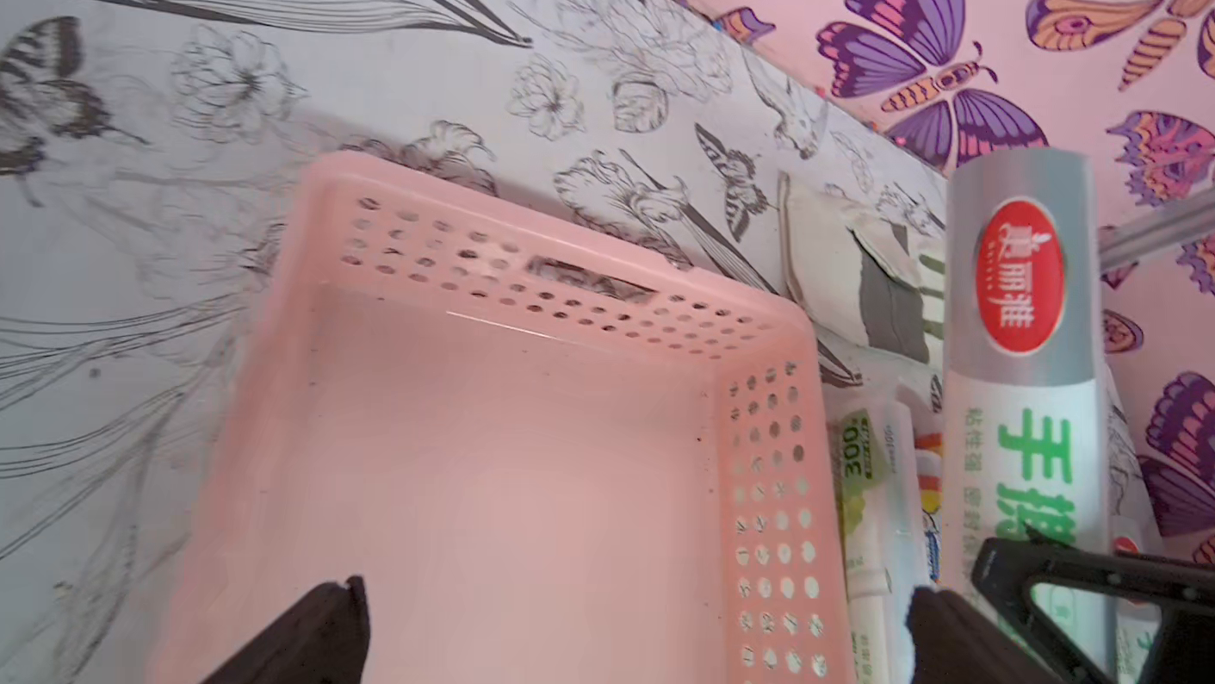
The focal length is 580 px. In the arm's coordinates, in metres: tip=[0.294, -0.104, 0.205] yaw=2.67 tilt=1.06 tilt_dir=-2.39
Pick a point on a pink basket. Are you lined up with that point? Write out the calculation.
Pink basket: pixel (525, 428)
Spot straight below the gripper: (401, 622)
Gap right in the picture ≈ 0.044 m
Gap up in the picture ≈ 0.081 m
Picture right, in the arm's axes = (cos(yaw), sin(yaw)) = (cos(2.67), sin(2.67)) = (-0.891, 0.454)
Picture up, in the arm's axes = (-sin(yaw), cos(yaw)) = (-0.454, -0.891)
Move = gap right · picture right + gap up · picture up = 0.044 · (-0.891, 0.454) + 0.081 · (-0.454, -0.891) = (-0.076, -0.052) m
Goal = tip + move = (0.294, -0.104) + (-0.076, -0.052) = (0.218, -0.156) m
Length of the move = √((-0.076)² + (-0.052)²) = 0.092 m
Lined up (within 0.02 m)? 0.092 ≥ 0.02, so no
